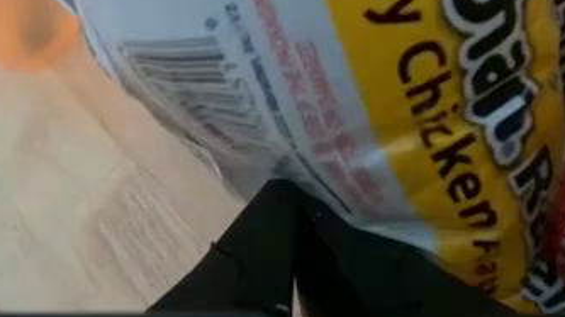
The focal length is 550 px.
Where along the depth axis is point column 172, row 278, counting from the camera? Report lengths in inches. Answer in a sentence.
The camera sees point column 172, row 278 at a depth of 7 in.
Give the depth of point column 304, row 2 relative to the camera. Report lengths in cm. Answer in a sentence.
In camera coordinates, point column 304, row 2 has a depth of 7 cm.
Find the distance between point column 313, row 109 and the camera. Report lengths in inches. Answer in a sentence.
The distance between the lens and point column 313, row 109 is 3 in.
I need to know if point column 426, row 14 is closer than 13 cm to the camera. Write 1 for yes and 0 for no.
1
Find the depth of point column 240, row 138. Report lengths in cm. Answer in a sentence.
The camera is separated from point column 240, row 138 by 9 cm.
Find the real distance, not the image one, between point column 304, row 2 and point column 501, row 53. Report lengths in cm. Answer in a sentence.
A string stretched from point column 304, row 2 to point column 501, row 53 would measure 3 cm.
